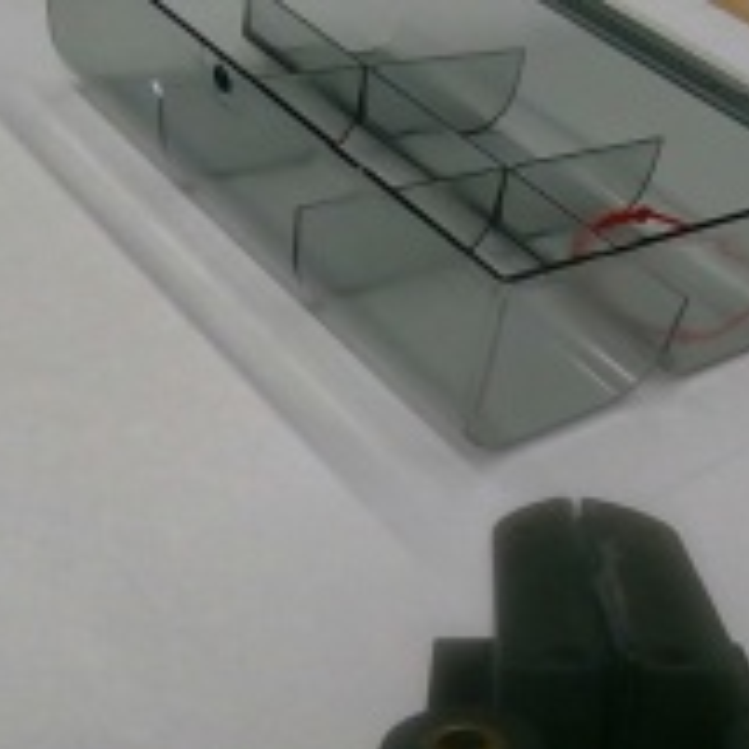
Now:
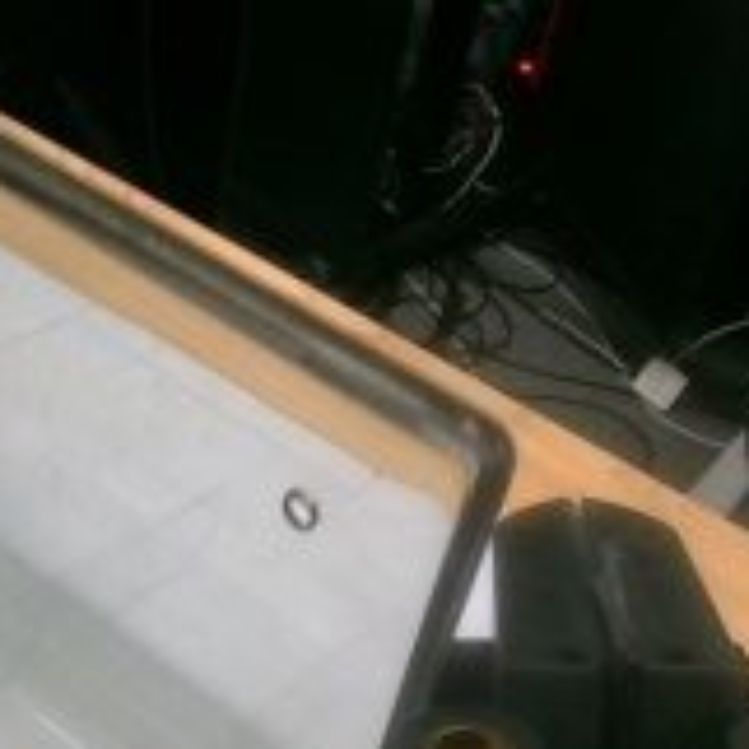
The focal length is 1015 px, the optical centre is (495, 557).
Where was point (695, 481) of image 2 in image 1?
out of view
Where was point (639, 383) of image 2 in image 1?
out of view
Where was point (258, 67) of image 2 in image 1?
out of view
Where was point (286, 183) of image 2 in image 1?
hidden
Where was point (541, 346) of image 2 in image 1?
out of view
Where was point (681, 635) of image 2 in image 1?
on the gripper
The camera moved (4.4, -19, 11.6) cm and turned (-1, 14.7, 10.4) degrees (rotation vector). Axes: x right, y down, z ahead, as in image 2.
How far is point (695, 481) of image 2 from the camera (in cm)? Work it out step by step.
Same point in image 1: out of view, so can't triangulate
Depth by eye ≈ 155.0 cm
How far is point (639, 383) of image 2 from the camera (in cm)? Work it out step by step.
Same point in image 1: out of view, so can't triangulate
Depth by eye ≈ 168.0 cm
